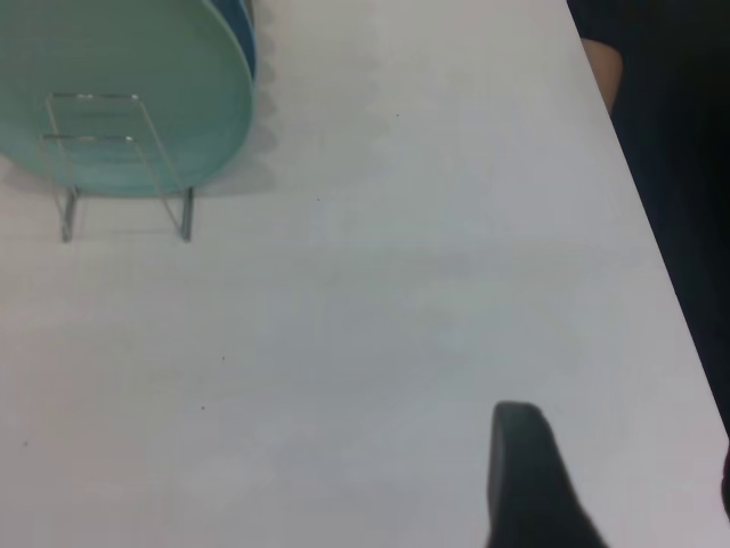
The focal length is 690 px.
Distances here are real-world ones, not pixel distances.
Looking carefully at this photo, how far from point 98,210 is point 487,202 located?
0.968 feet

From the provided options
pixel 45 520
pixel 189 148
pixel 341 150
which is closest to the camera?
pixel 45 520

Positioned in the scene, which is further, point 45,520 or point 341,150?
point 341,150

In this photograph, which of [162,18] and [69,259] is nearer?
[162,18]

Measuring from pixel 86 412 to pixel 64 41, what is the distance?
0.227 metres

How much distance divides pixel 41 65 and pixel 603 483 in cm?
43.1

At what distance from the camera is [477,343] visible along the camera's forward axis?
18.82 inches

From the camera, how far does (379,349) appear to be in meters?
0.472

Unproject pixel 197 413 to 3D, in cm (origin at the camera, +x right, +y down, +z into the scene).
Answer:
(-10.2, 8.5, 44.4)

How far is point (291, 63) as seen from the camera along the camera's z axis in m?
0.612

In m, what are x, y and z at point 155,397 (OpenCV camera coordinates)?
(-0.130, 0.076, 0.448)

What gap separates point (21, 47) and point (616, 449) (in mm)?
441

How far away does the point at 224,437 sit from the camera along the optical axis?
1.430 ft

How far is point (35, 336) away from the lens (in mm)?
466

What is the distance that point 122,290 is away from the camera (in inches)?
19.16

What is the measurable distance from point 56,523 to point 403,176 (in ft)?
1.116

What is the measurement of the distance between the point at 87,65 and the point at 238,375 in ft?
0.706

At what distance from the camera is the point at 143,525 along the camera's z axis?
40.7 cm

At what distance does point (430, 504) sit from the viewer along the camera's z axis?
42.1cm

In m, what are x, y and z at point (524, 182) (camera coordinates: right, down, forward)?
(0.132, -0.078, 0.554)

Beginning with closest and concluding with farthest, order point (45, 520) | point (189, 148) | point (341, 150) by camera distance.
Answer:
point (45, 520) < point (189, 148) < point (341, 150)

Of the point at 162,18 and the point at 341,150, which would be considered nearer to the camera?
the point at 162,18

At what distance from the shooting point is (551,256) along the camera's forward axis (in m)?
0.518
